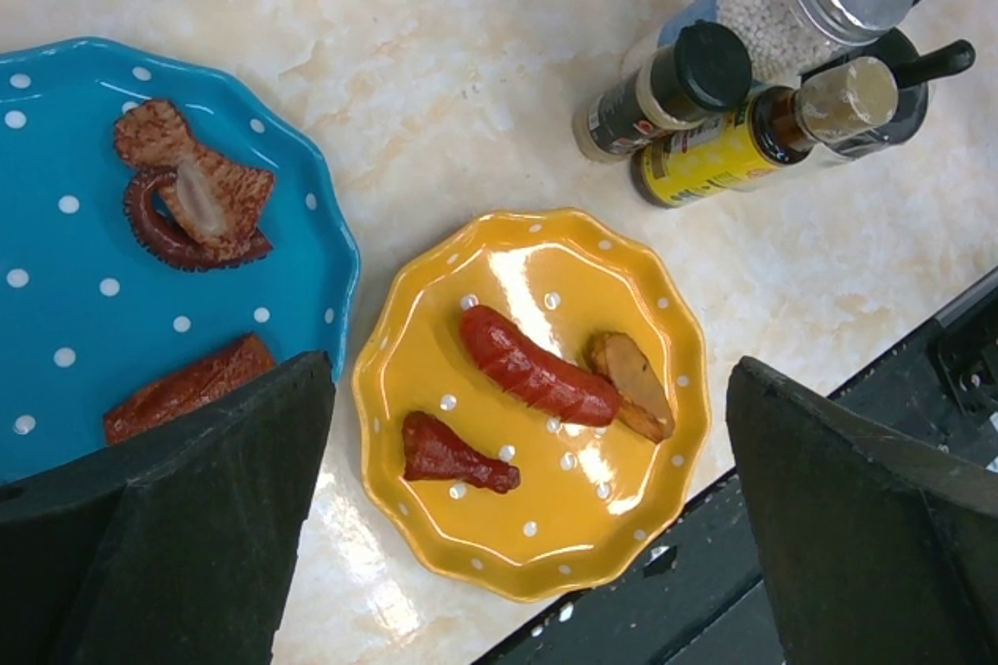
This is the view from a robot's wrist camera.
Question: Which side of the image centre is crowded by the gold pourer cap at [848, 95], right or left?
Answer: right

Question: If a crop mistakenly cut the blue plate at [16, 316] out of the photo, which half was removed, right or left?
Answer: left

Question: Which border of the frame, right or left, lies nearest the gold pourer cap at [848, 95]?
Answer: right

